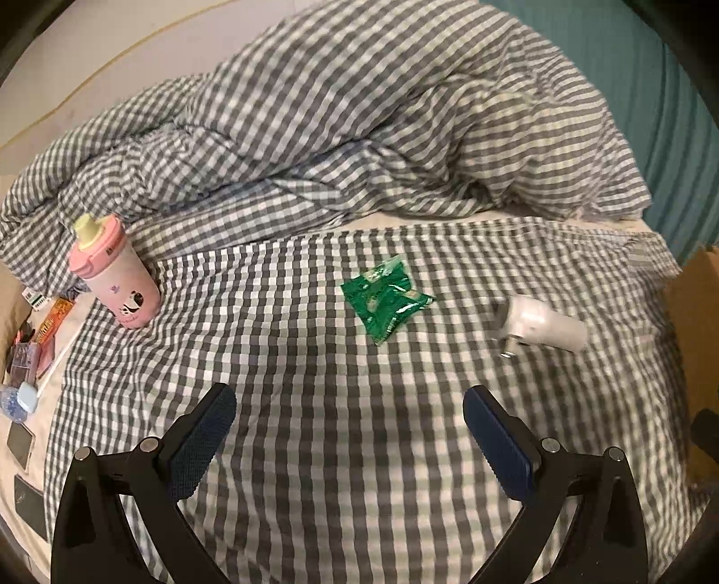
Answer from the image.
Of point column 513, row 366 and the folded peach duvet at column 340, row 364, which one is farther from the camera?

Can't see any folded peach duvet.

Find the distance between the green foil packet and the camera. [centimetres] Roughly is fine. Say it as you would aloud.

Twenty-six centimetres.

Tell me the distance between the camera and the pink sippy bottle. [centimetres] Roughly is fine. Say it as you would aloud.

Twenty-three centimetres.

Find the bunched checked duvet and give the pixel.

column 360, row 126

